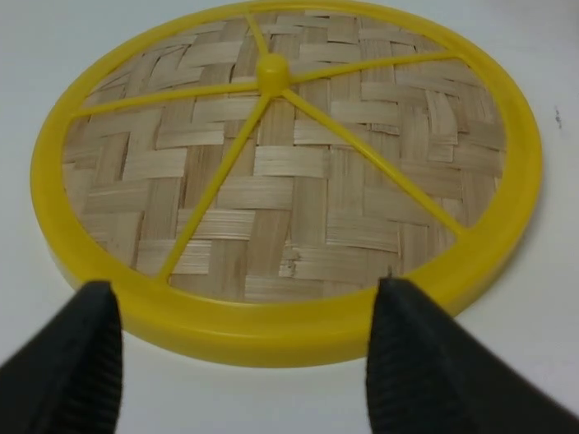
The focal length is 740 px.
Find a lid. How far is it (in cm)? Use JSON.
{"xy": [286, 157], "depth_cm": 29.6}
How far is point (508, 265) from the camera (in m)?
0.281
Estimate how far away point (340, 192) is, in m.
0.284
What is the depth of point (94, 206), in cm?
29.3
